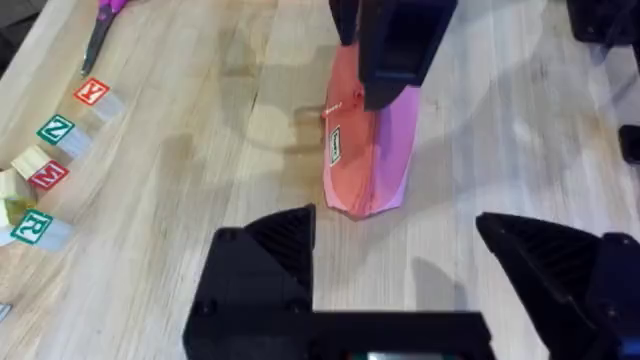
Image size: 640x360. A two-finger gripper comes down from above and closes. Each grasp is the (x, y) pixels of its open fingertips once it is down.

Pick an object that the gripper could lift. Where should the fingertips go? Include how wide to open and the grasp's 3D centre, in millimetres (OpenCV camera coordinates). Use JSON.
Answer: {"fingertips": [[83, 123], [117, 84]], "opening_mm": 60, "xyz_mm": [-248, -93, 419]}

